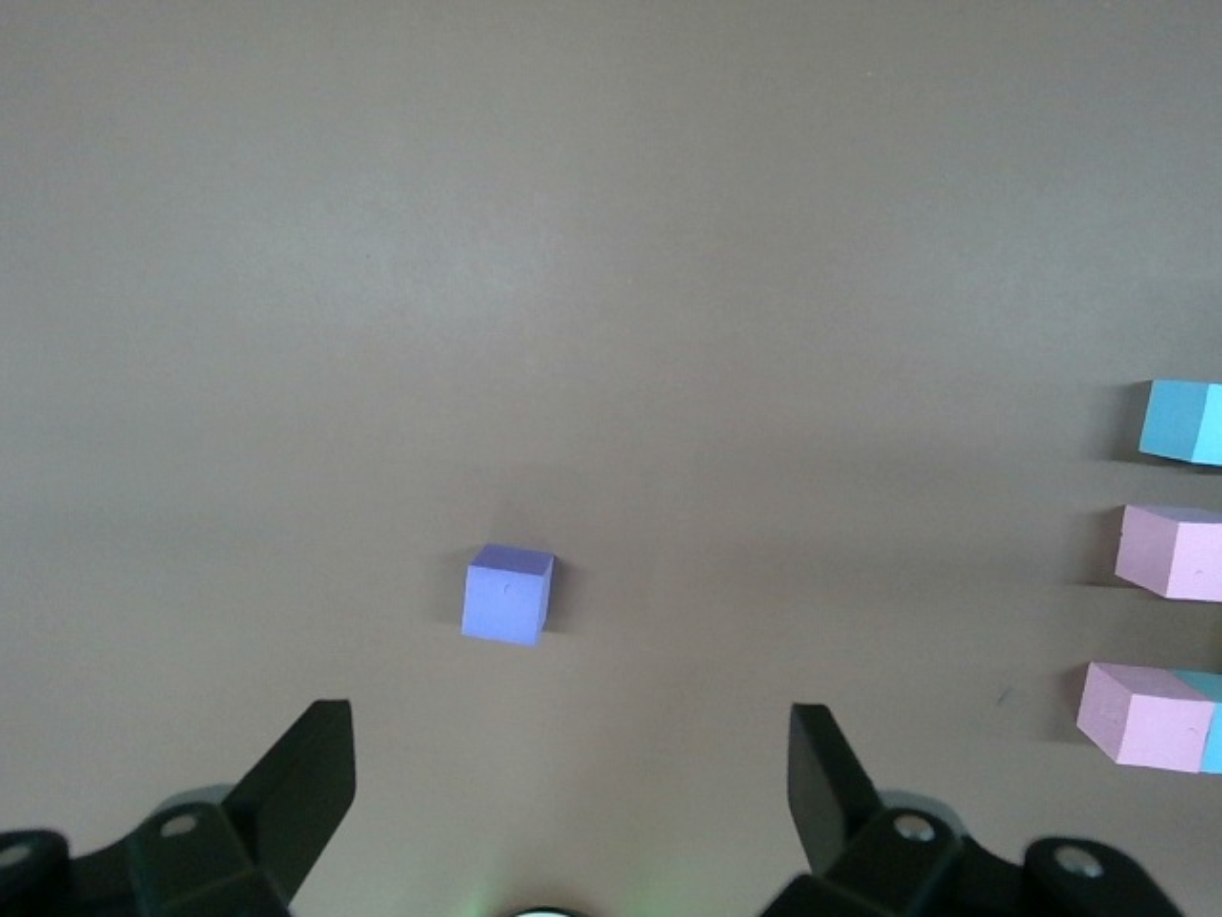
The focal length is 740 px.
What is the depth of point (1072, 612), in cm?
61.9
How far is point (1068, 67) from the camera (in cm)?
55.0
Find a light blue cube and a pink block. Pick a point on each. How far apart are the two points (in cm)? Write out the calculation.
Light blue cube: pixel (506, 577), depth ~ 58.0 cm
Pink block: pixel (1138, 711), depth ~ 56.7 cm
Gap across the image ~ 50.0 cm
Depth gap = 58.0 - 56.7 = 1.3 cm
Straight-line distance = sqrt(gap across the image**2 + depth gap**2) = sqrt(50.0**2 + 1.3**2) = 50.0 cm
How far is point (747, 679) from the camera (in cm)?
64.5
